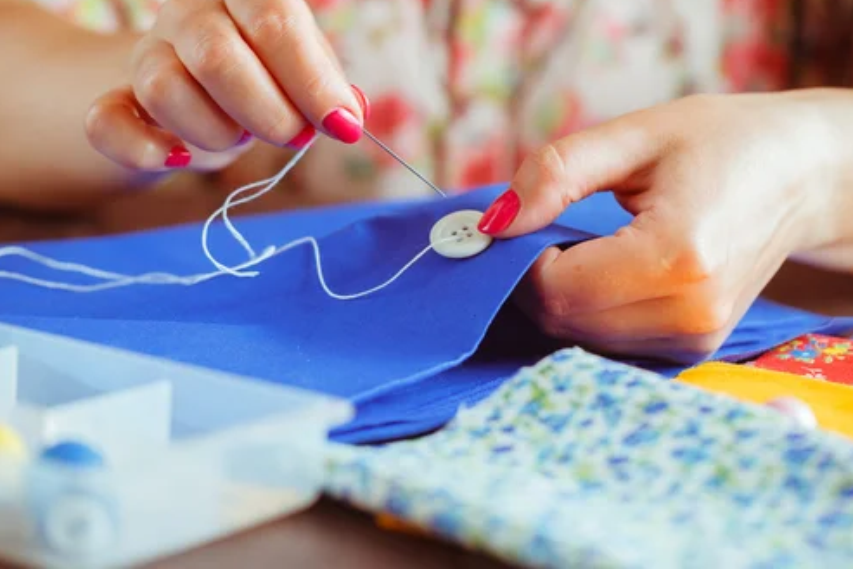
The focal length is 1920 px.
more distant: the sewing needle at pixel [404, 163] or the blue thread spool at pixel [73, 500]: The sewing needle.
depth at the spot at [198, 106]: 61.3 centimetres.
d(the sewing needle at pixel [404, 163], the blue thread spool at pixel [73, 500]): 21.3 centimetres.
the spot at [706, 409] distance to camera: 47.6 centimetres.
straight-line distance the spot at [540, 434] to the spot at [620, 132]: 13.2 centimetres.
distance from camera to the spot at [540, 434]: 48.0 centimetres.
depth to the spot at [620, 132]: 58.0 centimetres.
